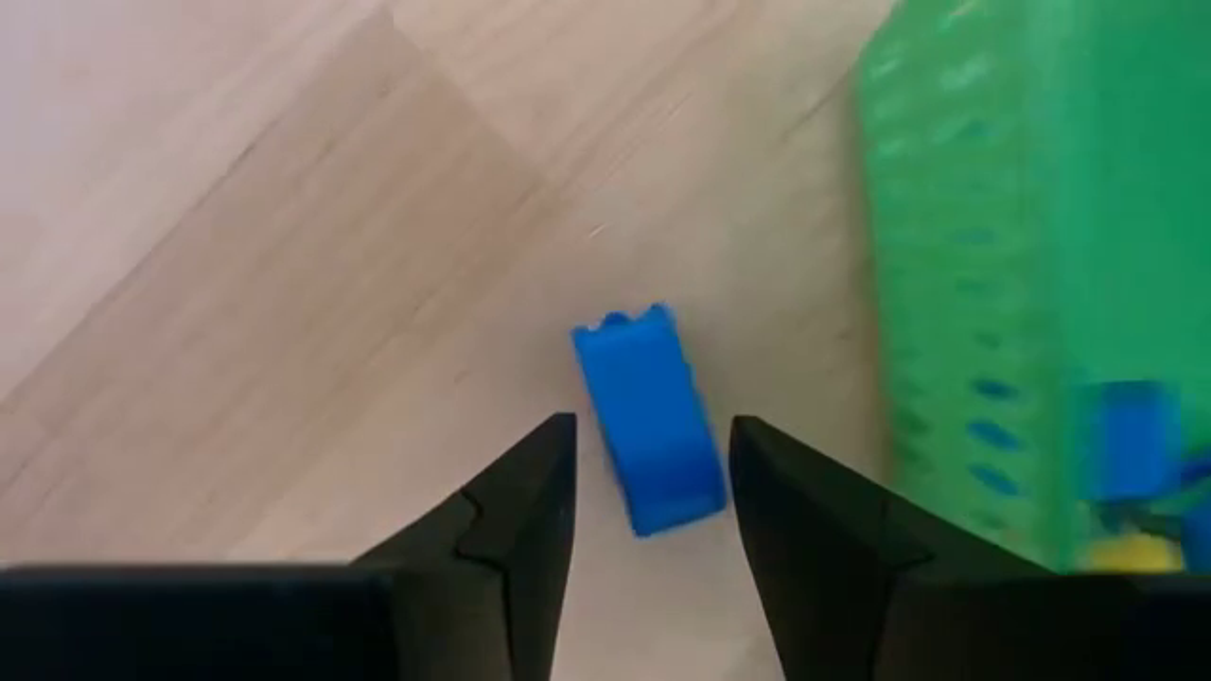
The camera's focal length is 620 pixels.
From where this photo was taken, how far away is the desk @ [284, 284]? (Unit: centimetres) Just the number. 10.8
